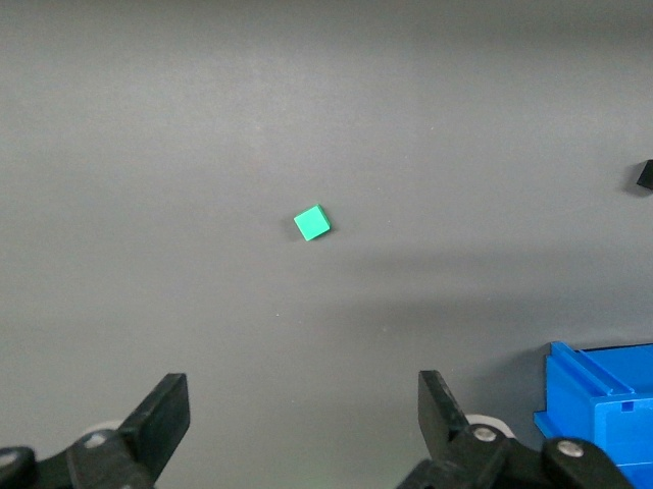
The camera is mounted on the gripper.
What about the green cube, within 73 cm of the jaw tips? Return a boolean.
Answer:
true
